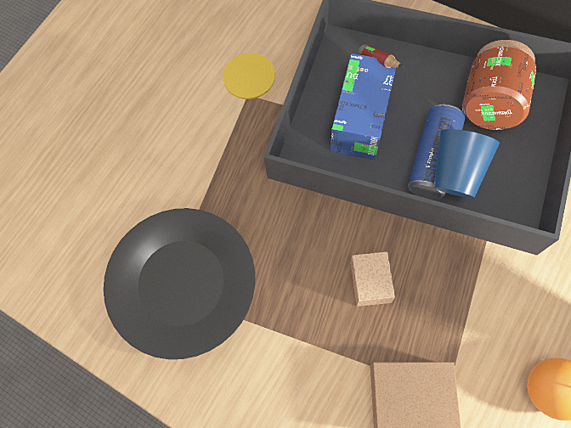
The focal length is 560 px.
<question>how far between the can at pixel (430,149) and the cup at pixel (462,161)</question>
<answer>I get 0.079 metres.</answer>
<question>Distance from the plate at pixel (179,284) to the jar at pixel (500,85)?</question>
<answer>It's about 0.521 metres.</answer>
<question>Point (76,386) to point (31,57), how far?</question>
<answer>Roughly 0.998 metres in a straight line.</answer>
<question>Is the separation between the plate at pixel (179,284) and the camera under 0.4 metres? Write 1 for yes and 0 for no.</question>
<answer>0</answer>
